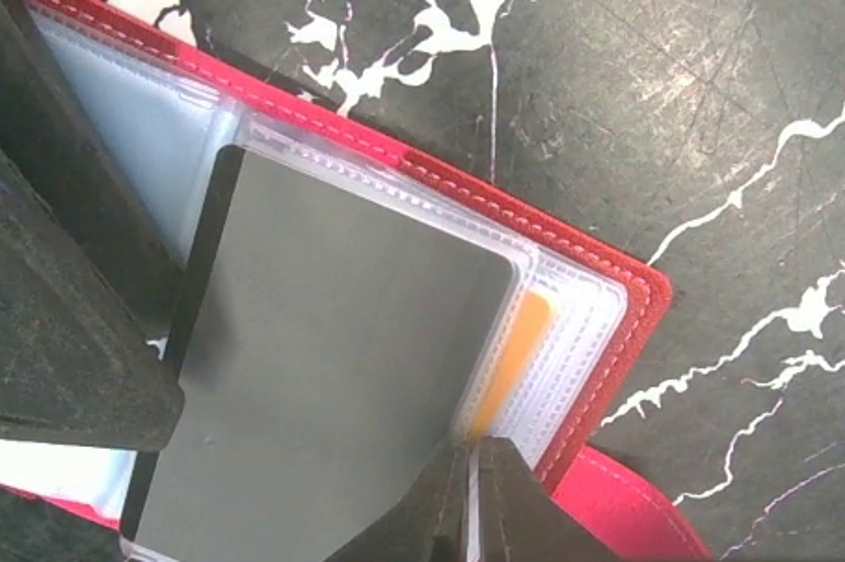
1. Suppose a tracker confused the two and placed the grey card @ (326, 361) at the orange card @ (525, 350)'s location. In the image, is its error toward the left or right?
Right.
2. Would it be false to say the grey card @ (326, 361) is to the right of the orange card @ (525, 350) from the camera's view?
Yes.
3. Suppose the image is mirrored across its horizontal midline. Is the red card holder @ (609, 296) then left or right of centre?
Right.
